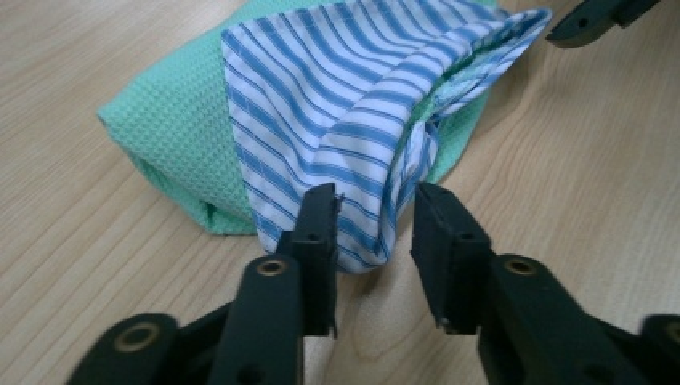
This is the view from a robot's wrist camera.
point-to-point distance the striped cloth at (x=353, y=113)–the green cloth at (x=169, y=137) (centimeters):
6.5
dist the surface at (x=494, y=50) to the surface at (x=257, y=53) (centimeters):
9.0
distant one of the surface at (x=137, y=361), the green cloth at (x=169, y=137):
green cloth at (x=169, y=137)
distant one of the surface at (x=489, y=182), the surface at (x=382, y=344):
surface at (x=489, y=182)
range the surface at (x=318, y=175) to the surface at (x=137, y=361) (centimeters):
7.8
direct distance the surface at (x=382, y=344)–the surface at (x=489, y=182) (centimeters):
7.5
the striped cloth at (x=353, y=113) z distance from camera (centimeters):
11.8
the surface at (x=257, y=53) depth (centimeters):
13.5
